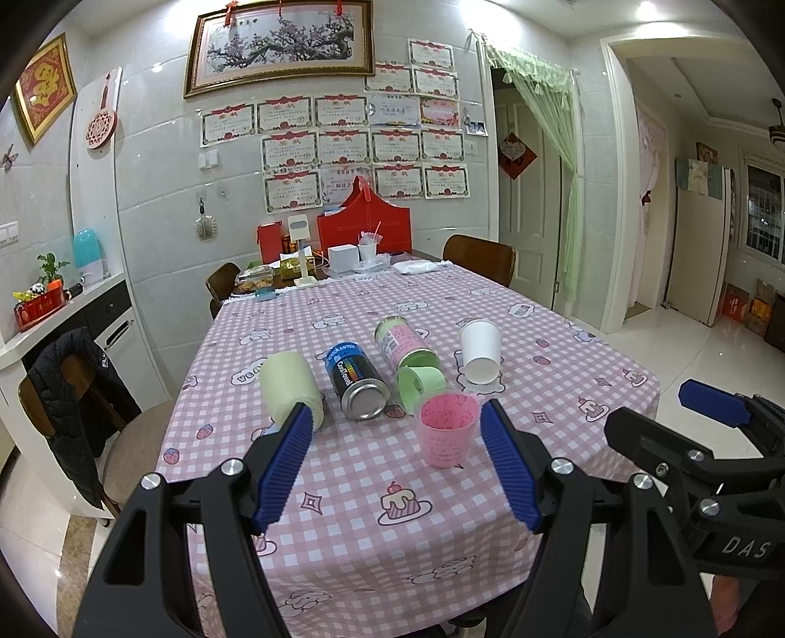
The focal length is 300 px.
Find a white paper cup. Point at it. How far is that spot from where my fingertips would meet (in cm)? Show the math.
Where the fingertips would meet: at (395, 407), depth ≈ 13.1 cm
White paper cup: at (481, 337), depth ≈ 44.6 cm
Forward = object depth - fingertip depth = 44.6 - 13.1 = 31.5 cm
Right of the fingertips ≈ 13.0 cm
Down from the fingertips ≈ -2.0 cm
Total distance = sqrt(forward^2 + right^2 + down^2) = sqrt(31.5^2 + 13.0^2 + (-2.0)^2) = 34.1 cm
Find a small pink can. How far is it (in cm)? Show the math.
Pixel: (399, 342)
Opposite edges: (388, 363), (419, 336)
Size in pixels = sqrt((419 - 388)^2 + (363 - 336)^2) = 41 px
Actual size ≈ 6.1 cm
Distance = focal length * actual size / size in pixels = 300 * 6.1 / 41 = 44.6 cm
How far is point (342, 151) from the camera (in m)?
1.273
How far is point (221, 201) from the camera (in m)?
1.157
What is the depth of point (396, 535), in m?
0.230
